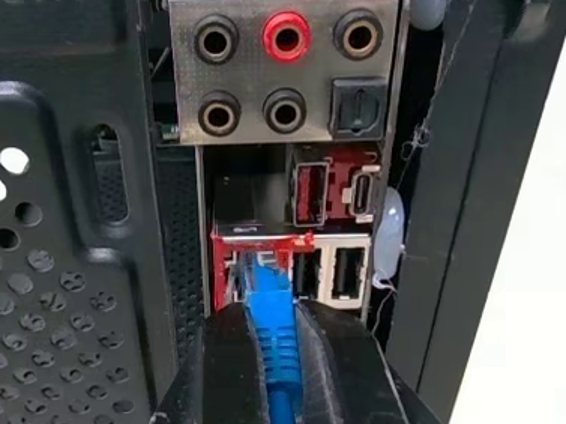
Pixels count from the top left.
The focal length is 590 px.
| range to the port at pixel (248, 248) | 11.6 cm |
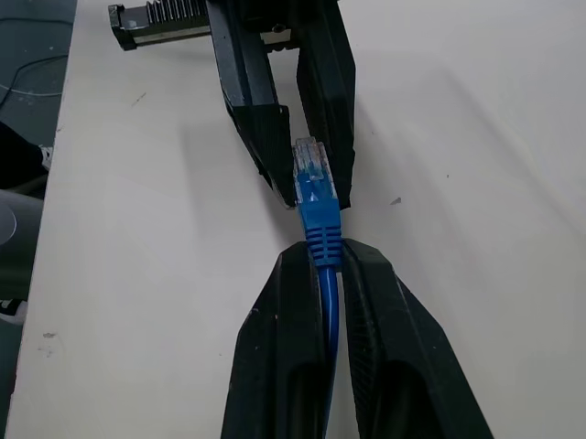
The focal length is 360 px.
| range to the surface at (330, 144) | 11.3 cm |
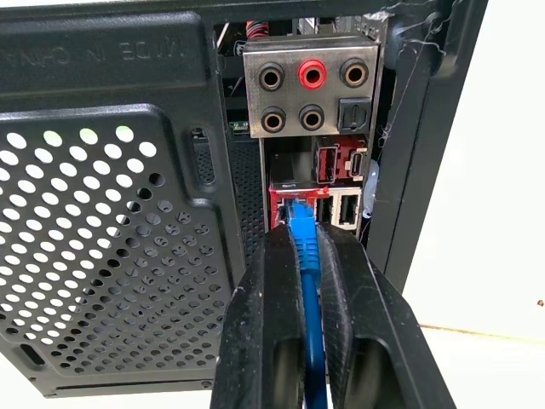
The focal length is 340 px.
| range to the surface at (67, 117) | 9.2 cm |
